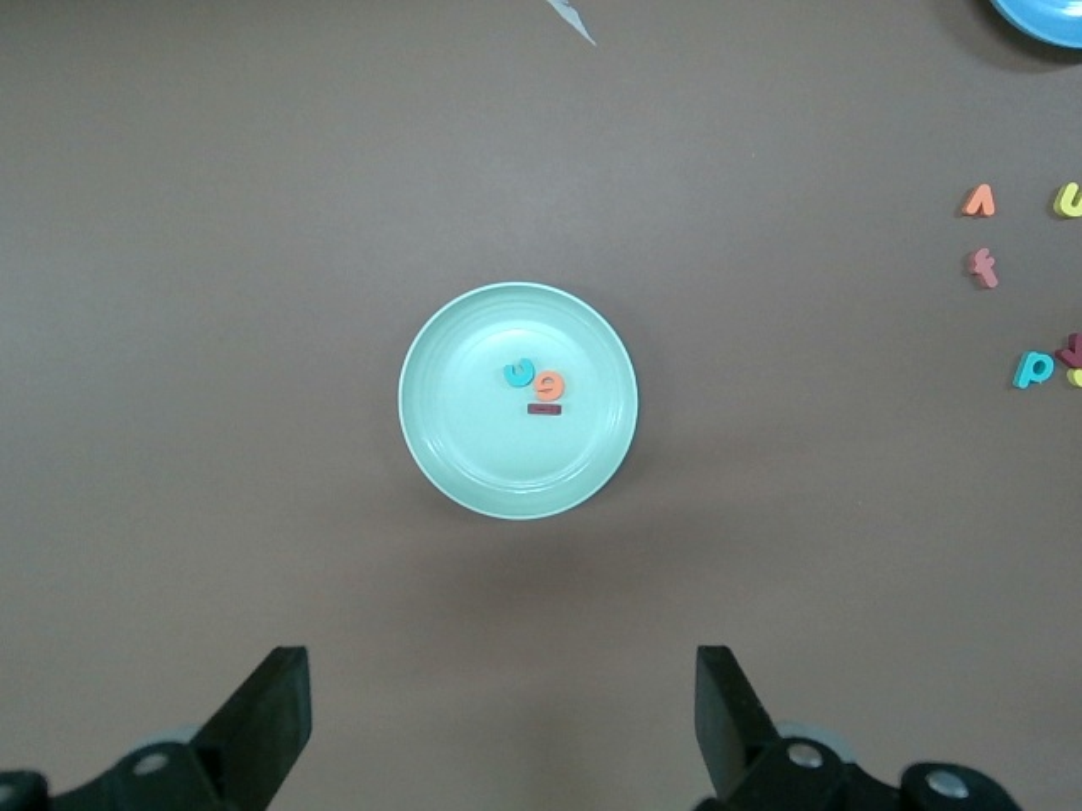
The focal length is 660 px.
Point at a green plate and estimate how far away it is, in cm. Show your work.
Pixel: (509, 463)
Opposite edges: (399, 401), (636, 401)
Apparent size = 636 − 399 = 237 px
Real size ≈ 19.5 cm
Distance = focal length × real size / apparent size = 660 × 19.5 / 237 = 54.3 cm
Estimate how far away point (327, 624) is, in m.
0.596
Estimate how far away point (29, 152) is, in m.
0.540
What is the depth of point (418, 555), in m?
0.585
